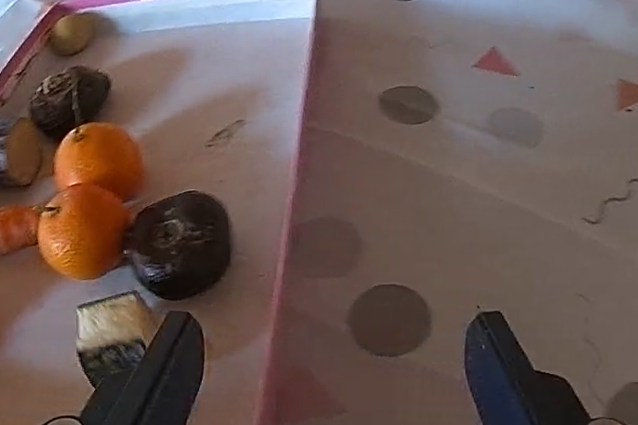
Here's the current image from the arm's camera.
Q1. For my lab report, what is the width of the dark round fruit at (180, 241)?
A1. 4.1 cm wide.

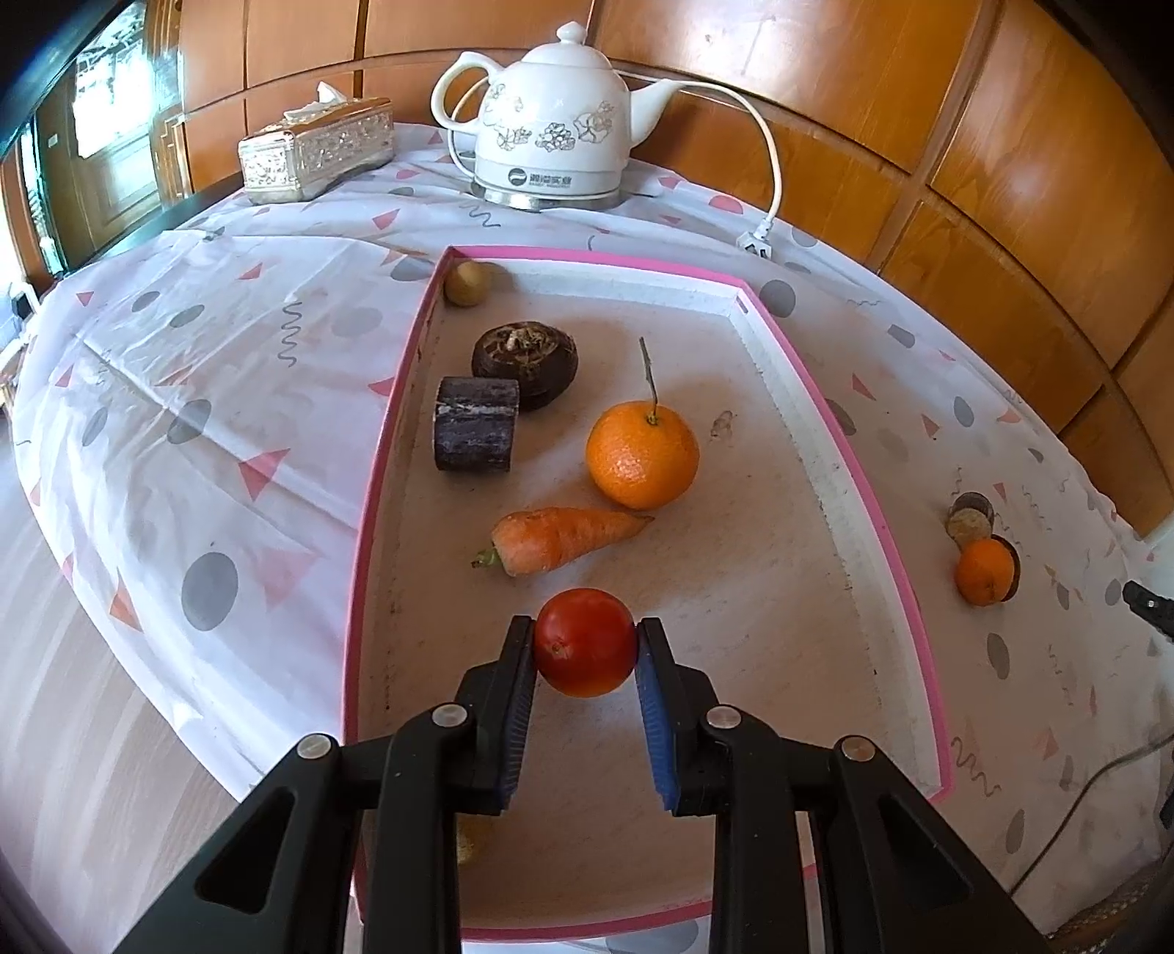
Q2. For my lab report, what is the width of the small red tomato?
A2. 2.5 cm wide.

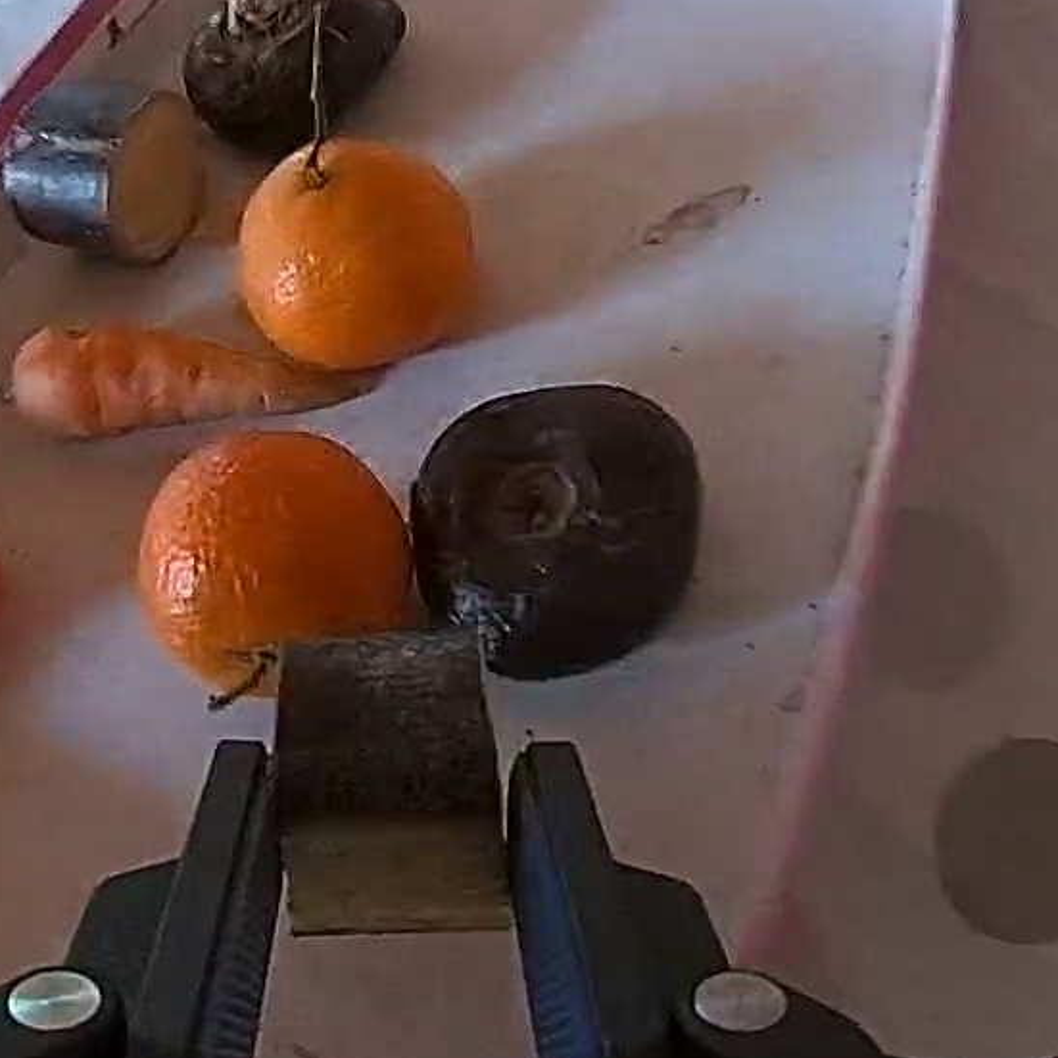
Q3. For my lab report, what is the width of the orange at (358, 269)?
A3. 4.0 cm wide.

